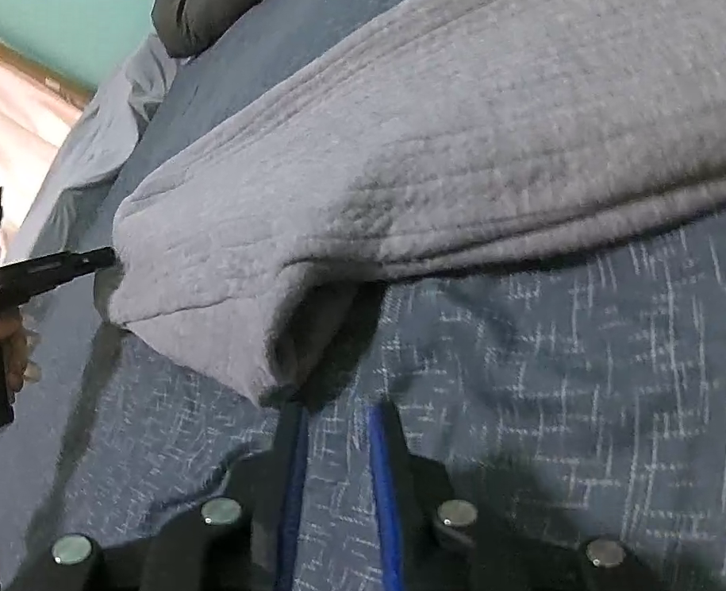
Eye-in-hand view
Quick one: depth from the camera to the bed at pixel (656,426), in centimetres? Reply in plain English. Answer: In this image, the depth of the bed at pixel (656,426) is roughly 10.4 centimetres.
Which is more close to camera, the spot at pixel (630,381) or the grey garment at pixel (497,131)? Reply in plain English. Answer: Of the spot at pixel (630,381) and the grey garment at pixel (497,131), the camera is closer to the spot at pixel (630,381).
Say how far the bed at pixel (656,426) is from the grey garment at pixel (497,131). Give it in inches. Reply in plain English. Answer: Measured in 3D, the distance from the bed at pixel (656,426) to the grey garment at pixel (497,131) is 4.1 inches.
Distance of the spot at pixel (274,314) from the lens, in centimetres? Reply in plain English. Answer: From the lens, the spot at pixel (274,314) is about 18.4 centimetres away.
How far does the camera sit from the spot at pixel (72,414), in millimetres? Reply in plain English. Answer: The range from the camera to the spot at pixel (72,414) is 432 millimetres.
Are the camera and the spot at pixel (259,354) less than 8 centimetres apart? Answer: nope
